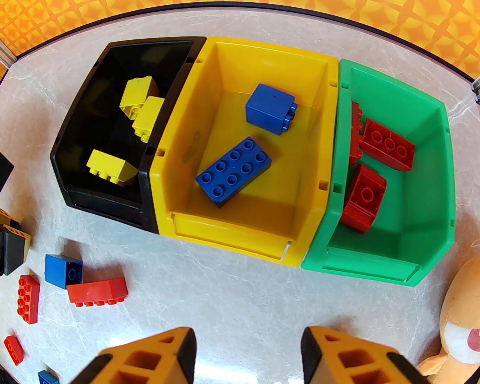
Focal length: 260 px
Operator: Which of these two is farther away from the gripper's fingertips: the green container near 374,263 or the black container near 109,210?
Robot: the black container
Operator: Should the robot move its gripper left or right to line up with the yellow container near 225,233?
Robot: left
